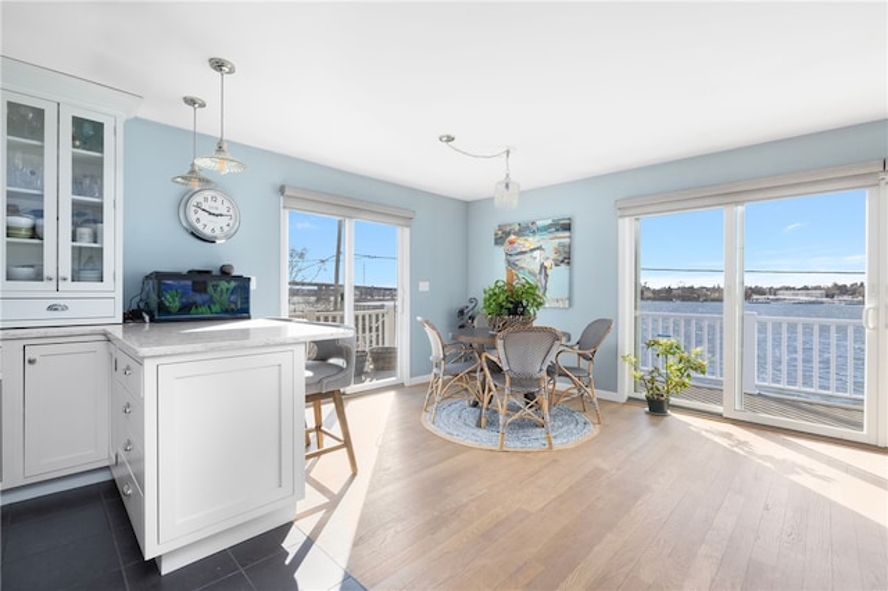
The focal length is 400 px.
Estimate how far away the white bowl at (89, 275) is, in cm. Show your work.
Edges: (72, 273), (102, 273)
Physical size ≈ 18.2 cm
Apparent size = 102 - 72 = 30 px
Depth = focal length · physical size / apparent size = 400 · 18.2 / 30 = 242.7 cm
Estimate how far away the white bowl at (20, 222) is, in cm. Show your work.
Edges: (6, 222), (34, 221)
Physical size ≈ 15.6 cm
Apparent size = √((34 - 6)² + (222 - 221)²) = 28 px
Depth = focal length · physical size / apparent size = 400 · 15.6 / 28 = 222.9 cm
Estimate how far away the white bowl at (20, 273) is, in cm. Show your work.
Edges: (6, 273), (37, 273)
Physical size ≈ 17.1 cm
Apparent size = 37 - 6 = 31 px
Depth = focal length · physical size / apparent size = 400 · 17.1 / 31 = 220.6 cm
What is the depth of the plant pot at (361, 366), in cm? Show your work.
Edges: (362, 350), (360, 382)
Physical size ≈ 36.5 cm
Apparent size = √((362 - 360)² + (382 - 350)²) = 32 px
Depth = focal length · physical size / apparent size = 400 · 36.5 / 32 = 456.2 cm
